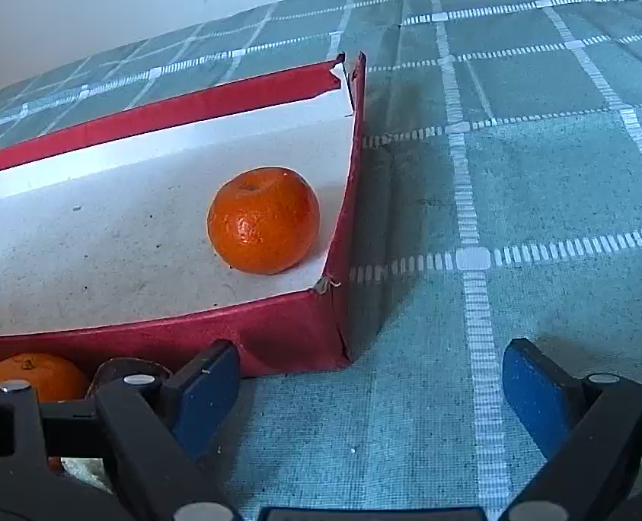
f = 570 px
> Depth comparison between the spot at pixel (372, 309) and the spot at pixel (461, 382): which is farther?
the spot at pixel (372, 309)
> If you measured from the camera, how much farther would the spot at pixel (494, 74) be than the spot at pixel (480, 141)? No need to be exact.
59 millimeters
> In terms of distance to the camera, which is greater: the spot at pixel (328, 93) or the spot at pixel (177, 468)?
the spot at pixel (328, 93)
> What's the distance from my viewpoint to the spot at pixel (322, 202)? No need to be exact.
255 millimeters
